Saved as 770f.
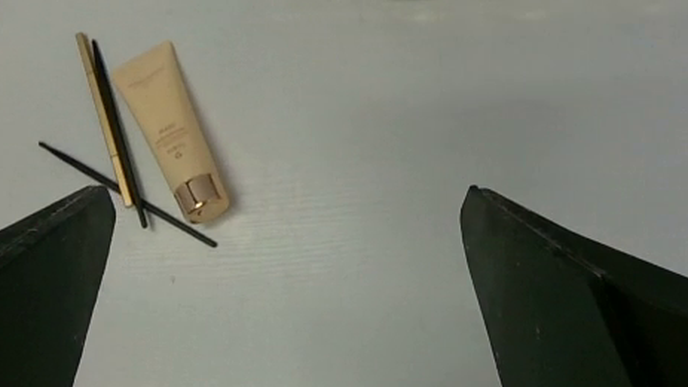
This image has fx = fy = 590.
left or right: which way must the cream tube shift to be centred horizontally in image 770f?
right

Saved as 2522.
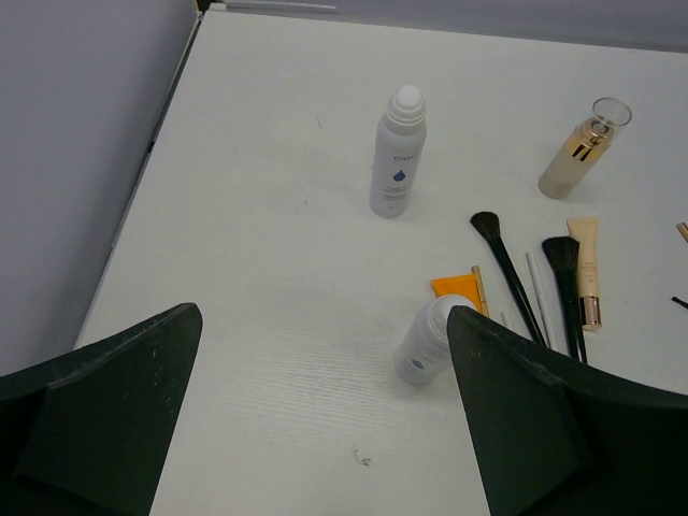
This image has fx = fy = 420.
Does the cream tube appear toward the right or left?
right

